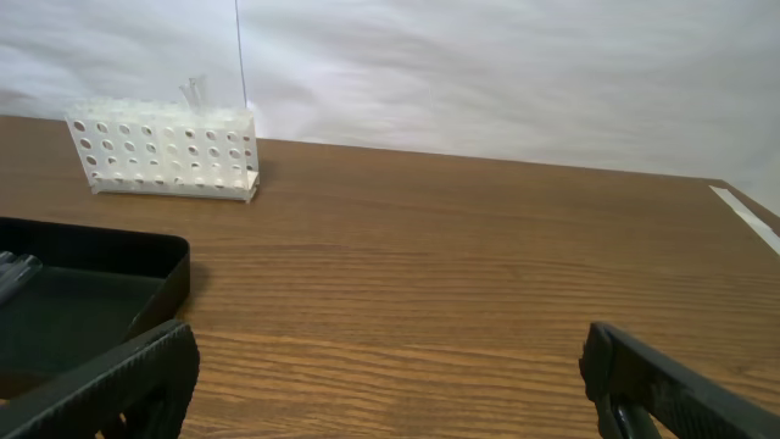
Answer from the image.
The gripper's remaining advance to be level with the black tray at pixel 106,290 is 0.184 m.
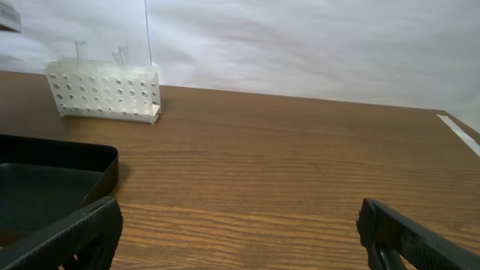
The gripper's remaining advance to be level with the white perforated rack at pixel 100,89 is 0.342 m.
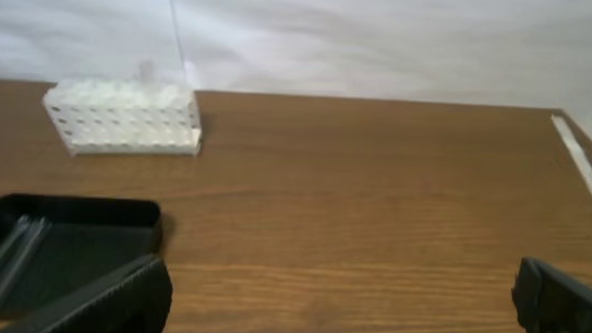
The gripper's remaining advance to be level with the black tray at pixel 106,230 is 0.256 m.
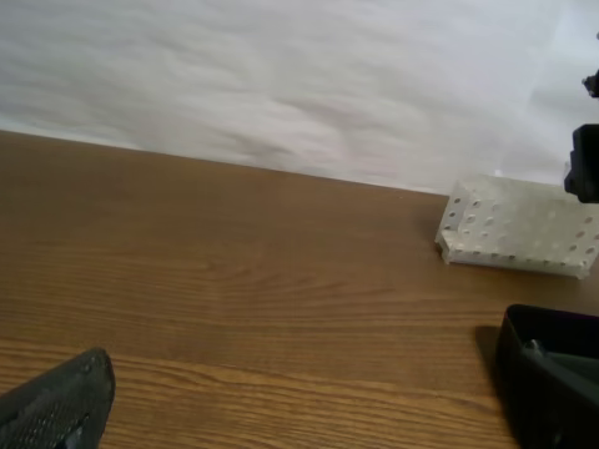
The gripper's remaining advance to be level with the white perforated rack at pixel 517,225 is 0.354 m.
